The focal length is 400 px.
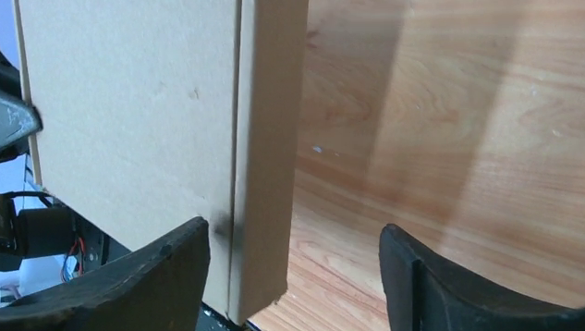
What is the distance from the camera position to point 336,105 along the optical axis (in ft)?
0.77

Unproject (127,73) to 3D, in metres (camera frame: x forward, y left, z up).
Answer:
(0.174, 0.071, 0.039)

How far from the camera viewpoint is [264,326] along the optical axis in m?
0.28

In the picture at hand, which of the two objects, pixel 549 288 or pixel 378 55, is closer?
pixel 549 288

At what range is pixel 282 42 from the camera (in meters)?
0.14

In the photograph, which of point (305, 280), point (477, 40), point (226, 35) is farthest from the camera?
point (305, 280)

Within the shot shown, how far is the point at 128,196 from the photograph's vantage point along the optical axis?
0.19 metres

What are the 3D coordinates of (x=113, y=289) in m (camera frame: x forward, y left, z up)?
(0.082, 0.037, -0.026)

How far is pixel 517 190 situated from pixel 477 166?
0.064ft

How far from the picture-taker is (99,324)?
73 millimetres

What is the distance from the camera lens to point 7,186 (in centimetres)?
74.6

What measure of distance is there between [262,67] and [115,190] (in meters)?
0.11

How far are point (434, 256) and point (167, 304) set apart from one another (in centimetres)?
7.2

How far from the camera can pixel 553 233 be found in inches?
6.09

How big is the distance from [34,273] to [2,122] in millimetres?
579

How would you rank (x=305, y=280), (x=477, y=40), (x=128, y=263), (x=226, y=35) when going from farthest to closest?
(x=305, y=280) > (x=477, y=40) > (x=226, y=35) > (x=128, y=263)

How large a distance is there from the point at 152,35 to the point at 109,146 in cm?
6.5

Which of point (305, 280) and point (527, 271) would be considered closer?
point (527, 271)

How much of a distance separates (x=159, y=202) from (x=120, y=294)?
96 millimetres

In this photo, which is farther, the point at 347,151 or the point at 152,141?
the point at 347,151

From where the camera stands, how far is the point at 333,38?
23.9cm

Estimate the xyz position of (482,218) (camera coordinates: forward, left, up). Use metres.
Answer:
(0.174, -0.086, -0.024)

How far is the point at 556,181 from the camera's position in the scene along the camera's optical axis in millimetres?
154
